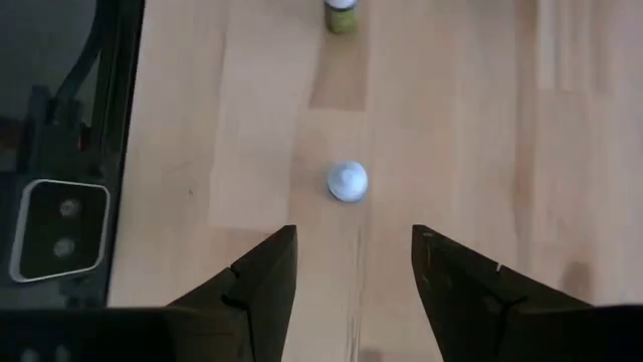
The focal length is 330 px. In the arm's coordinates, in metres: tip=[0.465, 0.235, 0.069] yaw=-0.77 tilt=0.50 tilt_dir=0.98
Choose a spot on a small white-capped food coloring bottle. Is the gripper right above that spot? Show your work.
Small white-capped food coloring bottle: pixel (349, 181)
Where the gripper would land: (359, 233)
Error right in the image ≈ -0.004 m
Error up in the image ≈ 0.024 m
Image right, in the arm's axes = (cos(yaw), sin(yaw)) = (cos(-0.77), sin(-0.77)) = (0.718, -0.696)
Image up, in the arm's axes = (-sin(yaw), cos(yaw)) = (0.696, 0.718)
Move = error right × image right + error up × image up = -0.004 × (0.718, -0.696) + 0.024 × (0.696, 0.718) = (0.014, 0.020) m
Target = tip + move = (0.465, 0.235) + (0.014, 0.020) = (0.479, 0.255) m
Distance to move = √(0.014² + 0.020²) = 0.024 m
Lined up (within 0.02 m)? 0.024 ≥ 0.02, so no
